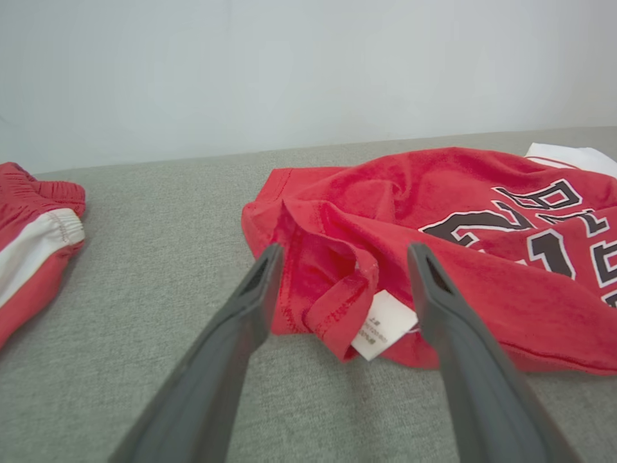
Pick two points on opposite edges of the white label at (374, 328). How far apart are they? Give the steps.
Real size ≈ 3.0 cm
Endpoints: (356, 348), (401, 302)
Size in pixels = √((401 - 356)² + (348 - 302)²) = 64 px
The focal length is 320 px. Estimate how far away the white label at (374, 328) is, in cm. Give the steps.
Depth = focal length · real size / size in pixels = 320 · 3.0 / 64 = 15.0 cm
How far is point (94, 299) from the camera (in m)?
0.173
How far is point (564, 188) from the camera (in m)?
0.243
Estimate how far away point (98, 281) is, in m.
0.183
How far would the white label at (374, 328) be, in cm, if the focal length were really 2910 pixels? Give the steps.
Depth = focal length · real size / size in pixels = 2910 · 3.0 / 64 = 136.4 cm
